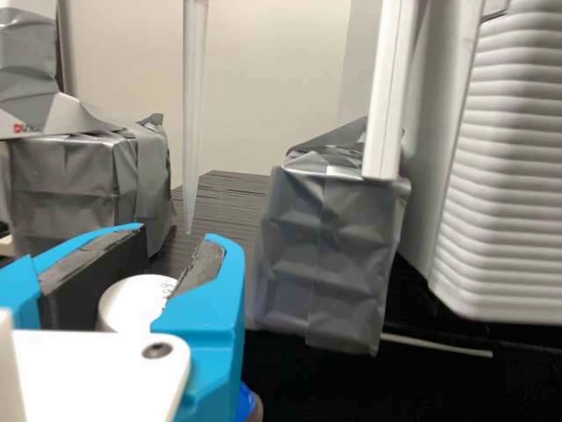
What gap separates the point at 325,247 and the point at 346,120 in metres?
0.312

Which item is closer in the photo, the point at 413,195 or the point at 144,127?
the point at 413,195

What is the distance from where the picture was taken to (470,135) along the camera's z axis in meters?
0.216

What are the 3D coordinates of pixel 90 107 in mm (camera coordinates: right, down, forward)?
(-169, -92, 344)

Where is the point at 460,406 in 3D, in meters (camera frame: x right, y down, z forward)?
(0.119, 0.129, 0.256)

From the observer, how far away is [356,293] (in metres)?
0.251

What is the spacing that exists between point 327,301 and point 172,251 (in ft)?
0.638

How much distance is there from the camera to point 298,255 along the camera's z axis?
0.821ft

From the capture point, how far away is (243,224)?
1.579ft

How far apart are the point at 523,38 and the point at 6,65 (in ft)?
1.055

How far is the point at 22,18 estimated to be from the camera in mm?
277

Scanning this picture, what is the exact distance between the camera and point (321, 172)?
0.767ft

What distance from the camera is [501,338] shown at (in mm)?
281

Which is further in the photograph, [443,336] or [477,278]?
[443,336]

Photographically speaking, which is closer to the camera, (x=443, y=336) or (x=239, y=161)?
(x=443, y=336)

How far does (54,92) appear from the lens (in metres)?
0.315

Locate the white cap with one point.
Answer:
(136, 303)
